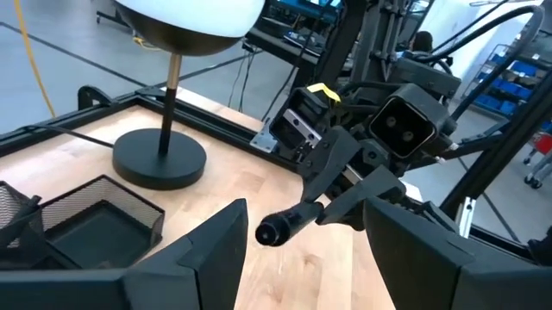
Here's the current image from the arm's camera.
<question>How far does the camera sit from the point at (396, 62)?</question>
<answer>28.0 cm</answer>
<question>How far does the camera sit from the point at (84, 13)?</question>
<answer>399.3 cm</answer>
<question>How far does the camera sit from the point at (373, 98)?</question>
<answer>32.0 cm</answer>
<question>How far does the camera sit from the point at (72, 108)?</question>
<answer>209.1 cm</answer>
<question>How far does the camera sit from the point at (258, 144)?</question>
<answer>62.6 cm</answer>
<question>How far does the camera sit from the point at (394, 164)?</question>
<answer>24.6 cm</answer>
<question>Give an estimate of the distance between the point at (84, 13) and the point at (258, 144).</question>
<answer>481.9 cm</answer>
